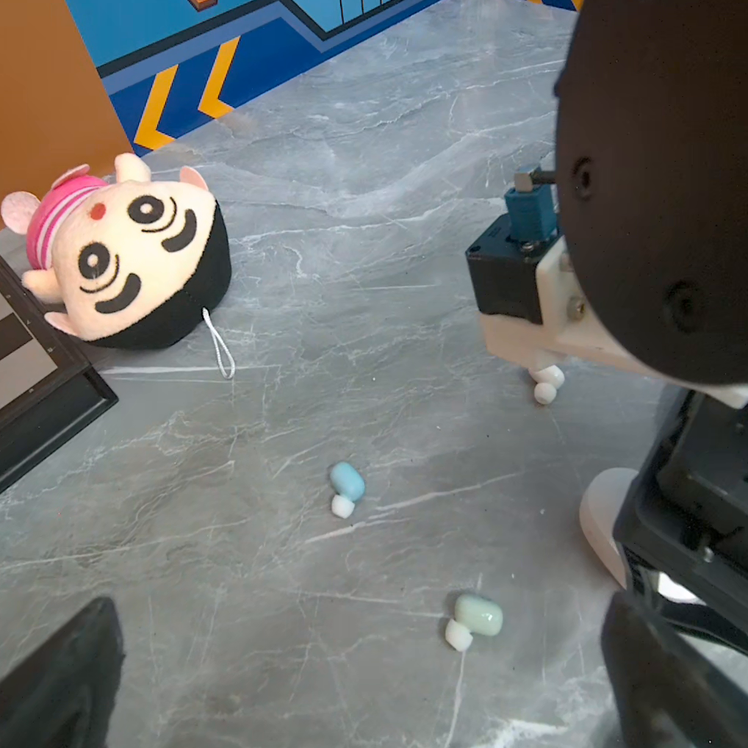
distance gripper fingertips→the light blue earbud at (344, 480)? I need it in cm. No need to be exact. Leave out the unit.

17

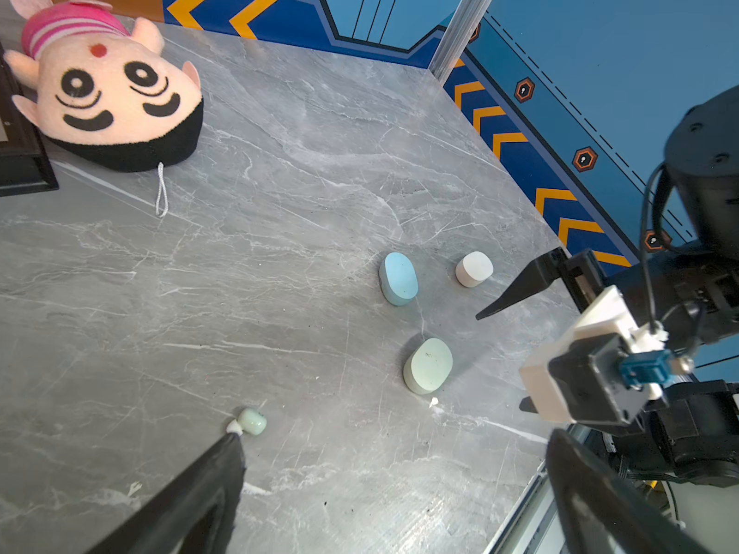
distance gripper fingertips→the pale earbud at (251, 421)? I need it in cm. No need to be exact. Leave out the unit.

19

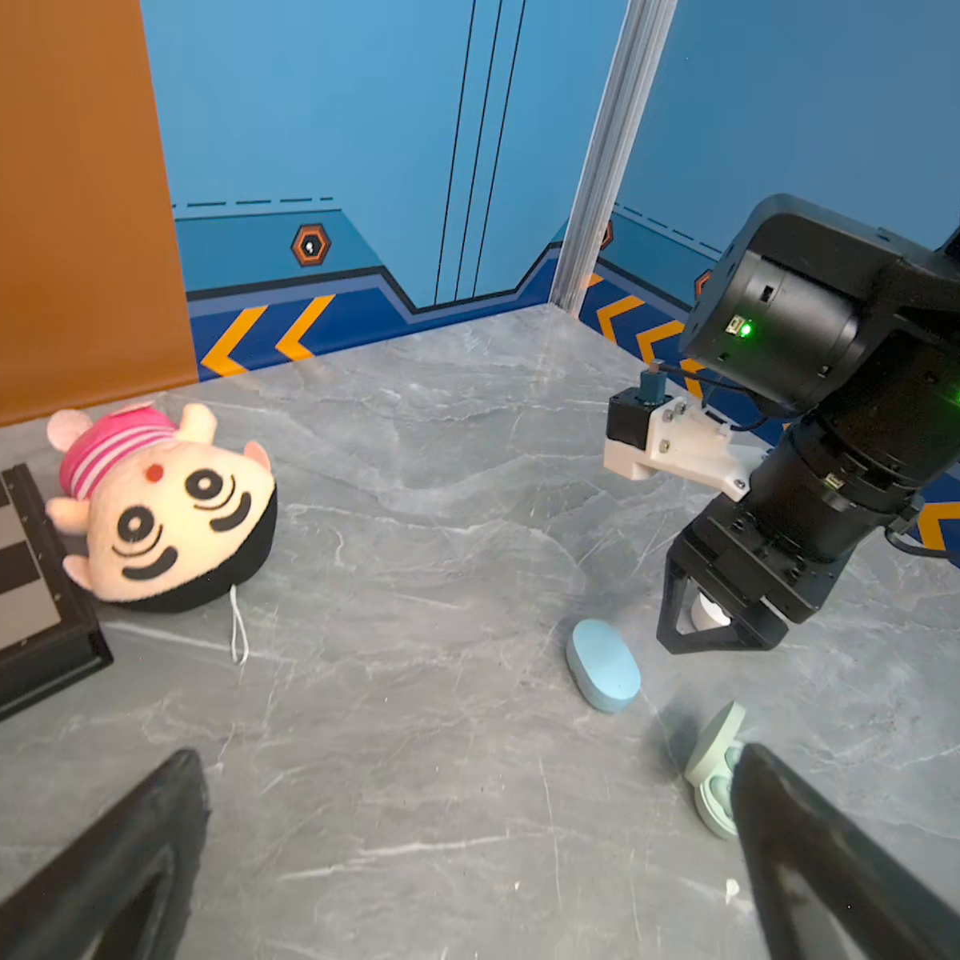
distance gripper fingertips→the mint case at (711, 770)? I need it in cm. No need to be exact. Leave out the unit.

30

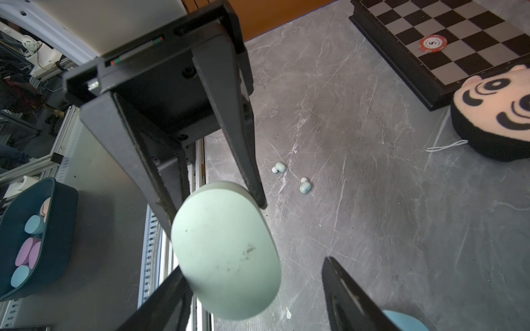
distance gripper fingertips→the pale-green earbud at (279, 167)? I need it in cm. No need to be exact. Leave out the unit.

27

